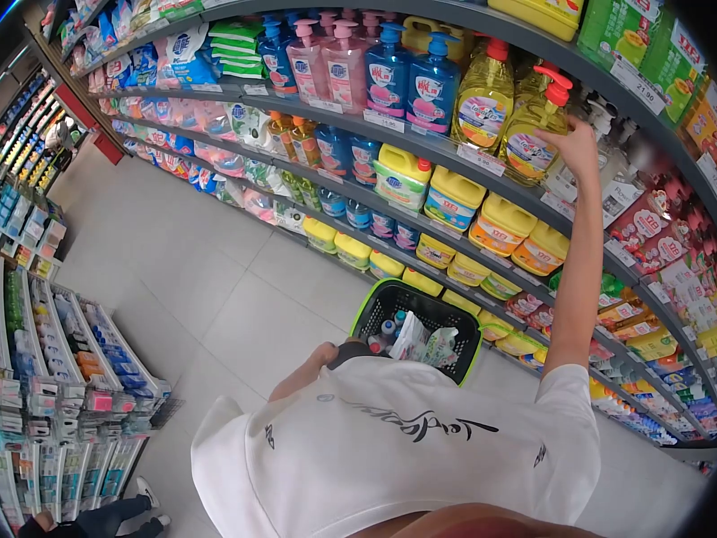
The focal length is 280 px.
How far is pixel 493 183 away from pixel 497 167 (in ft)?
0.131

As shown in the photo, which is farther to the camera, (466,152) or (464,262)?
(464,262)

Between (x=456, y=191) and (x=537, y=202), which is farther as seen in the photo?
(x=456, y=191)

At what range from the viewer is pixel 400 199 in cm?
79.1

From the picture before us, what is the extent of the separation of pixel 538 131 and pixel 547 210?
19.7 cm

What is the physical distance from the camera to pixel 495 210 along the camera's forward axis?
24.77 inches

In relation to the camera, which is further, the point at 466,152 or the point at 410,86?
the point at 466,152

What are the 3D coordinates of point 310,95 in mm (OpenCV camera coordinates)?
(-114, -437, 585)

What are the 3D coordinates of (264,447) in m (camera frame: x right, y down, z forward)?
(-0.082, 0.160, 0.197)

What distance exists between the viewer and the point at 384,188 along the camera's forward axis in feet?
2.588

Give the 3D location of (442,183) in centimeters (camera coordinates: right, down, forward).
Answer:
(22.3, -22.4, 67.9)

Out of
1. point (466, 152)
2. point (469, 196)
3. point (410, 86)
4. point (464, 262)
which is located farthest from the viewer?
point (464, 262)

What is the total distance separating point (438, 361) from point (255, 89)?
1.239 m

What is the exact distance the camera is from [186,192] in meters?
1.794

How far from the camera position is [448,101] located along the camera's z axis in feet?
1.447

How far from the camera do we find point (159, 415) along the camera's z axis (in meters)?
1.340

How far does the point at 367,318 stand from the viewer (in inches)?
48.48

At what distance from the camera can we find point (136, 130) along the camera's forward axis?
1611 millimetres

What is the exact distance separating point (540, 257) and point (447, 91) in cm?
51.2

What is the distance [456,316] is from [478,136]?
2.959 feet

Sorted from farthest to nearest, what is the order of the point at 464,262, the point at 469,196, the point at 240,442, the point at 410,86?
the point at 464,262 > the point at 469,196 > the point at 410,86 > the point at 240,442

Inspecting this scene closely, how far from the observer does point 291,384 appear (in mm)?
534

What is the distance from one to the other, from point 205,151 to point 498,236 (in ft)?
5.000
